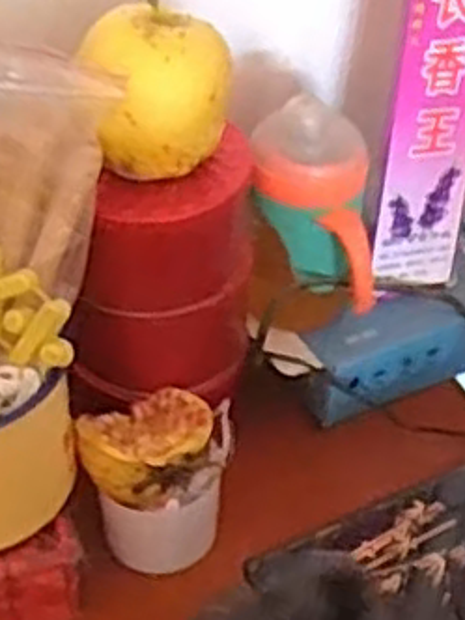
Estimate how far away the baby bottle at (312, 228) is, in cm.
62.7
